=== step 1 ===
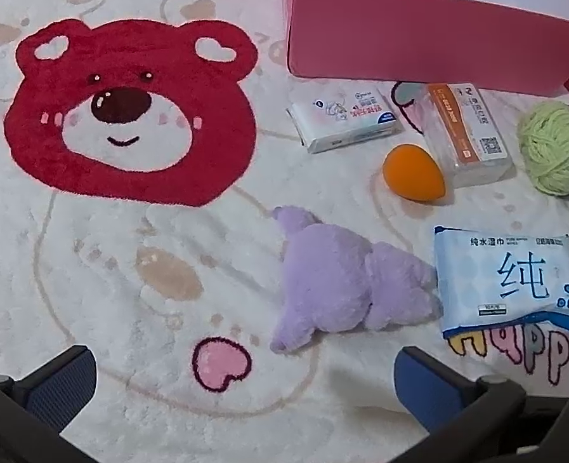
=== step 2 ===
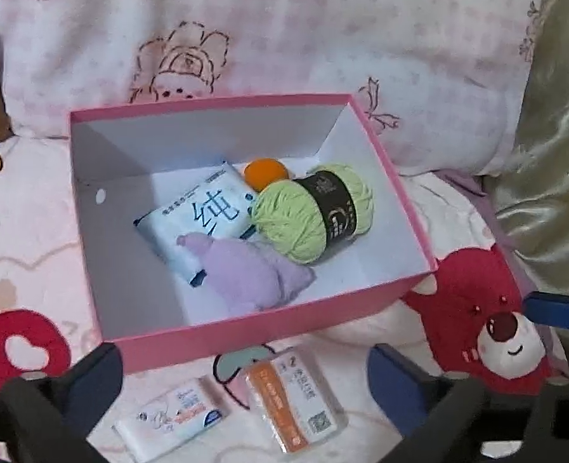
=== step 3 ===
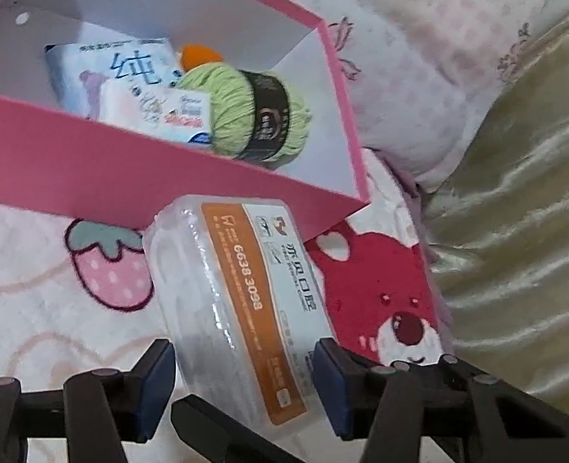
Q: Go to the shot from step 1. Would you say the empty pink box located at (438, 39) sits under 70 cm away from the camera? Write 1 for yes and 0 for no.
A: 1
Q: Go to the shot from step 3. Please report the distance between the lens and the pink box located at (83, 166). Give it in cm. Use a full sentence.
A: The camera depth at the pink box located at (83, 166) is 25.5 cm.
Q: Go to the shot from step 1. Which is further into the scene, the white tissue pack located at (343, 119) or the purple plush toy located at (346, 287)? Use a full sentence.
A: Ranking the white tissue pack located at (343, 119) and the purple plush toy located at (346, 287) by depth, the farther comes out as the white tissue pack.
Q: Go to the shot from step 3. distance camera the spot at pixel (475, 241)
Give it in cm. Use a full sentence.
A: From the lens, the spot at pixel (475, 241) is about 89.1 cm away.
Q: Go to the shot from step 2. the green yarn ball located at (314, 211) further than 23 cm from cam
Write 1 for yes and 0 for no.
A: 1
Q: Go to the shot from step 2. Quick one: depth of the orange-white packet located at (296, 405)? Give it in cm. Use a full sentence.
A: In camera coordinates, the orange-white packet located at (296, 405) has a depth of 38.4 cm.
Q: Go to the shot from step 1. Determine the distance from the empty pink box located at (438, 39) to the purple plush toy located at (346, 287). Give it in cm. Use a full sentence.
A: The actual distance between the empty pink box located at (438, 39) and the purple plush toy located at (346, 287) is close to 22.7 cm.
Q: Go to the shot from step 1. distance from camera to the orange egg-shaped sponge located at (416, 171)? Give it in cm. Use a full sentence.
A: From the lens, the orange egg-shaped sponge located at (416, 171) is about 34.8 cm away.
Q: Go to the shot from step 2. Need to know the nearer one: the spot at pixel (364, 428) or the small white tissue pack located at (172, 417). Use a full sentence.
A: Between the spot at pixel (364, 428) and the small white tissue pack located at (172, 417), the one more in the foreground is the small white tissue pack located at (172, 417).
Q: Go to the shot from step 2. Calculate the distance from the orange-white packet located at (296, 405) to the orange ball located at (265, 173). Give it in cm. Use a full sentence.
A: As the crow flies, the orange-white packet located at (296, 405) to the orange ball located at (265, 173) is 23.1 cm.
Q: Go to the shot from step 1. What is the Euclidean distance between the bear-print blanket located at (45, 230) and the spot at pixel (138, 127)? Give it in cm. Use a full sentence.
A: The 3D distance between the bear-print blanket located at (45, 230) and the spot at pixel (138, 127) comes to 11.6 cm.
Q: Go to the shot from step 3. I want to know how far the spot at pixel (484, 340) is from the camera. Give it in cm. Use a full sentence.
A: Looking through the camera, the spot at pixel (484, 340) is about 75.0 cm away.
